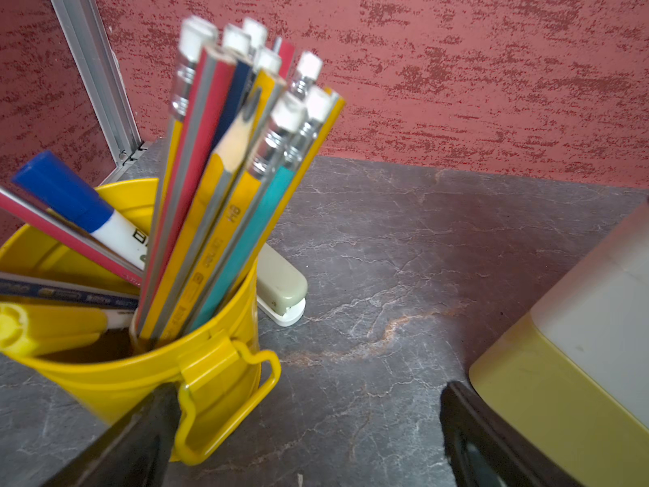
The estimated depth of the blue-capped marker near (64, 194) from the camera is 103 mm.
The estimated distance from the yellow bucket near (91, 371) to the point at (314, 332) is 157 mm.
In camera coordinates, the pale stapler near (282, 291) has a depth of 193 mm.
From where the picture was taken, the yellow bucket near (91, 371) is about 73 mm away.
